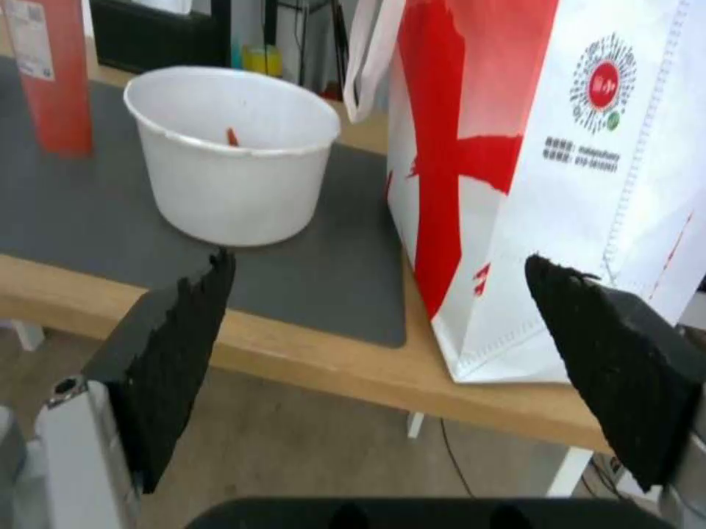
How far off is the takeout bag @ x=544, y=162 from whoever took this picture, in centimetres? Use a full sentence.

Along the camera's viewing axis, the takeout bag @ x=544, y=162 is 24.3 cm out.

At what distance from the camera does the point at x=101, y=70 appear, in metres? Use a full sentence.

The point at x=101, y=70 appears at a camera distance of 0.689 m.

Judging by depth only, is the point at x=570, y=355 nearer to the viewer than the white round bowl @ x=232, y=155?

Yes

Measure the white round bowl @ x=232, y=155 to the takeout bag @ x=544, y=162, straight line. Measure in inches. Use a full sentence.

The straight-line distance between the white round bowl @ x=232, y=155 and the takeout bag @ x=544, y=162 is 9.8 in.

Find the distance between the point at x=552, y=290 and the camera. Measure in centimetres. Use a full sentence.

The range from the camera to the point at x=552, y=290 is 11.0 cm.

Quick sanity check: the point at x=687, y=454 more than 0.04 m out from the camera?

Yes

